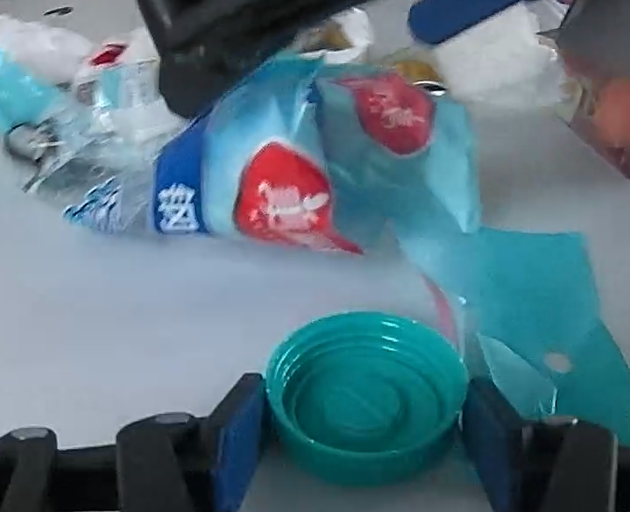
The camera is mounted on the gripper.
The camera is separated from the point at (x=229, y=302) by 206 mm.
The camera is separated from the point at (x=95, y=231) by 236 mm.
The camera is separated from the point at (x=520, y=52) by 339 mm.
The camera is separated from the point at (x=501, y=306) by 201 mm.
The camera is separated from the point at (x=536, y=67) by 329 mm.
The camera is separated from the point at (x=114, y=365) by 179 mm.
